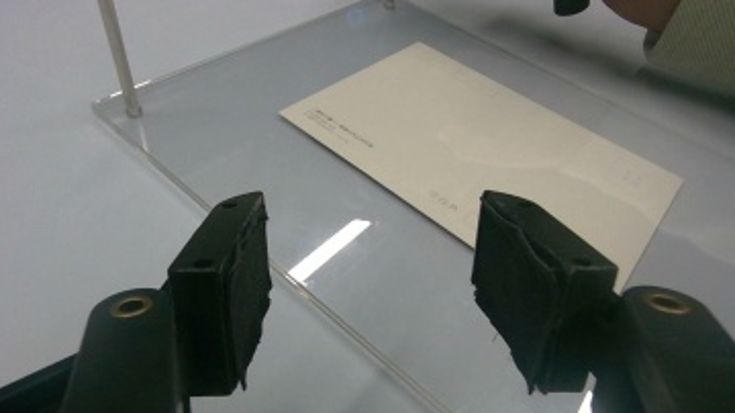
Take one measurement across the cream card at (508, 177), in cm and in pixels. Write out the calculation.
Actual size ≈ 18.7 cm
Endpoints: (333, 86), (642, 247)
Apparent size = √((642 - 333)² + (247 - 86)²) = 348 px
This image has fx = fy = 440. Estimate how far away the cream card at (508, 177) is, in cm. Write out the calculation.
Distance from the camera = focal length × actual size / apparent size = 440 × 18.7 / 348 = 23.6 cm
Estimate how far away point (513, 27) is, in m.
0.355
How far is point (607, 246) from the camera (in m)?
0.208
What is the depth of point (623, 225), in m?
0.218
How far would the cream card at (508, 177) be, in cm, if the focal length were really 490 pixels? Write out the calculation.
Distance from the camera = focal length × actual size / apparent size = 490 × 18.7 / 348 = 26.3 cm
